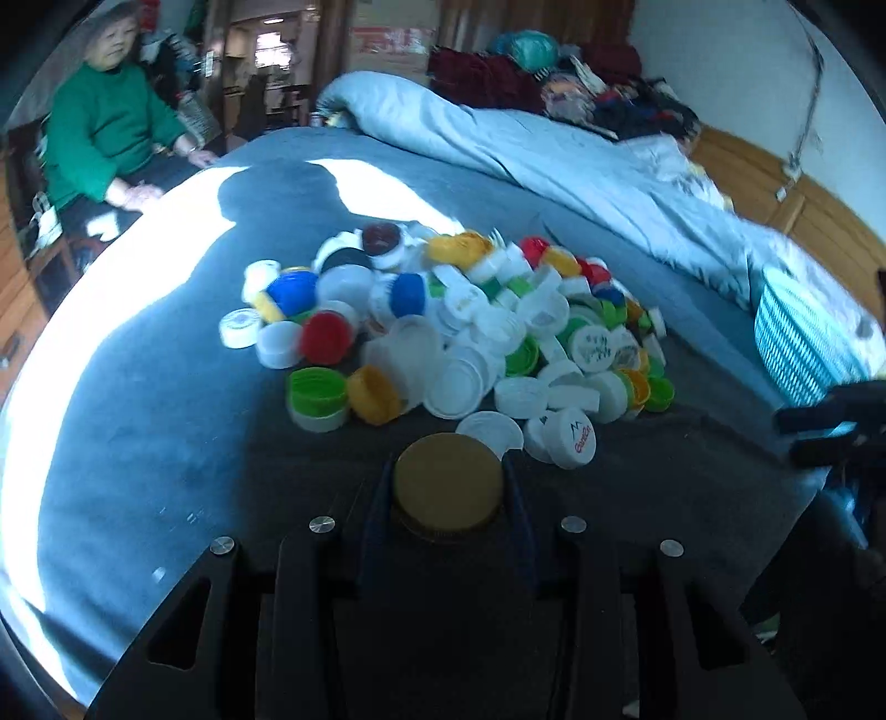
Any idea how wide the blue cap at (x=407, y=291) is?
2.0 cm
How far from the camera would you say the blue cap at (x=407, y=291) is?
18.9 cm
